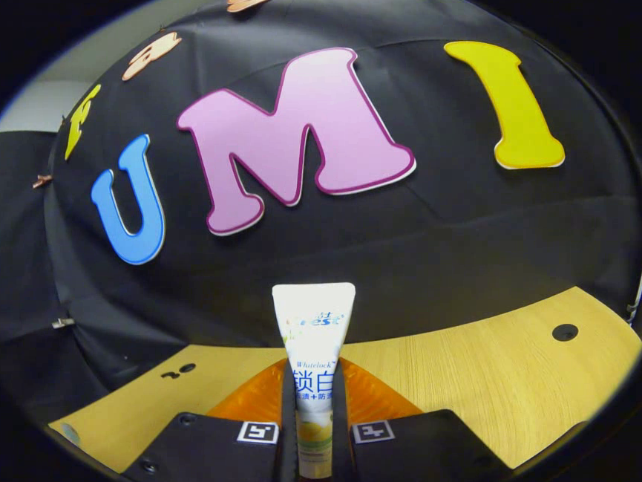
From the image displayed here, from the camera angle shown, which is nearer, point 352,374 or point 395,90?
point 352,374

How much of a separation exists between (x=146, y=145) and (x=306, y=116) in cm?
37.4

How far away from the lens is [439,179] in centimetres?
31.3

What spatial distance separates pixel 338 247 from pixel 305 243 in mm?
53

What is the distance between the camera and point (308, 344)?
0.115 meters

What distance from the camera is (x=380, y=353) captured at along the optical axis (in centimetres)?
36.9

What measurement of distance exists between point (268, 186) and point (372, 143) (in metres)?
0.179

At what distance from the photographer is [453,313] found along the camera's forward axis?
0.361 meters

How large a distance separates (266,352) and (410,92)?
66.0cm

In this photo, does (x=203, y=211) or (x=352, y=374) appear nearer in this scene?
(x=352, y=374)

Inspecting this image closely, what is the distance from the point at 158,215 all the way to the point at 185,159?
15.4 cm

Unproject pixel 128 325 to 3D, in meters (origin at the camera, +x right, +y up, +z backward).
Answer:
(-0.651, -0.317, -0.562)

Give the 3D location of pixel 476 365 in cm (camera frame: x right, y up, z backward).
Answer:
(22.0, -19.1, -23.5)

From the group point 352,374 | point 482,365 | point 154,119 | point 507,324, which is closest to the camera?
point 352,374

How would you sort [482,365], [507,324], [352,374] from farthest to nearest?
[507,324] > [482,365] > [352,374]

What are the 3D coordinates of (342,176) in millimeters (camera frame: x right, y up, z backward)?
(32, 109, -341)

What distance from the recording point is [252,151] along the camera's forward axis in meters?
0.355

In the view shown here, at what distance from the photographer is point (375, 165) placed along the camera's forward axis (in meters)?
0.327

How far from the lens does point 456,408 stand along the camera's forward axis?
0.176m

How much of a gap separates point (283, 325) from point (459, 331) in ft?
1.183

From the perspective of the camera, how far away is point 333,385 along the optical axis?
97 millimetres

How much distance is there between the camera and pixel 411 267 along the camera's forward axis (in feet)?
1.177

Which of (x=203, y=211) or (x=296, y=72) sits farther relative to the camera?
(x=203, y=211)
